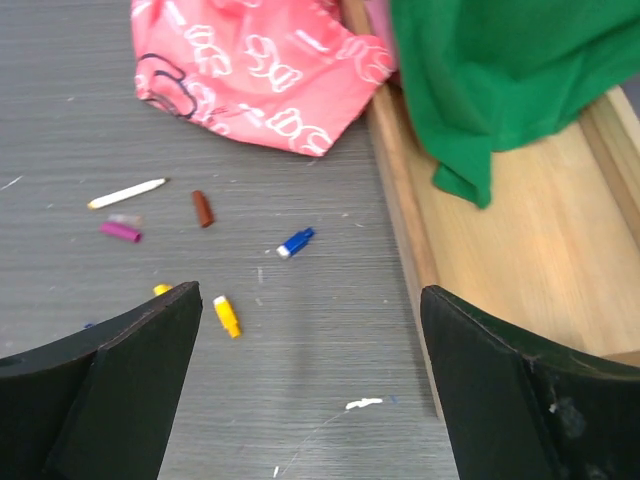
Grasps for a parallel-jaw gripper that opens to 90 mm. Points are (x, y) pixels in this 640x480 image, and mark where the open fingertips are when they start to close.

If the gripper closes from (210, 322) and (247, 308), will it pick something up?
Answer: Yes

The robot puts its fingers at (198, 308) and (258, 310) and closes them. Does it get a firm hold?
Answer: Yes

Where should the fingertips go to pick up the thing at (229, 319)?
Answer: [[213, 326], [246, 309]]

